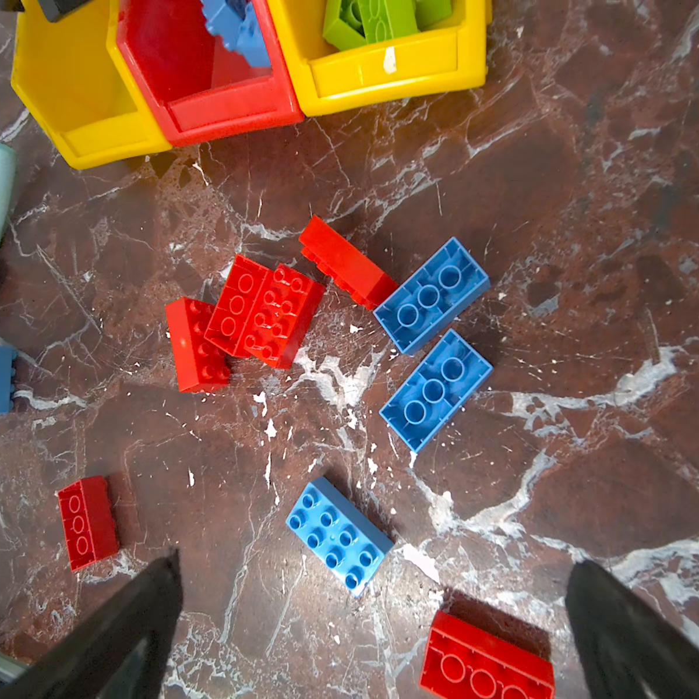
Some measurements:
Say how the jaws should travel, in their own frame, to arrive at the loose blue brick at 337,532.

2.1cm left, 11.6cm down and 11.0cm forward

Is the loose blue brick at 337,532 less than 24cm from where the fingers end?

yes

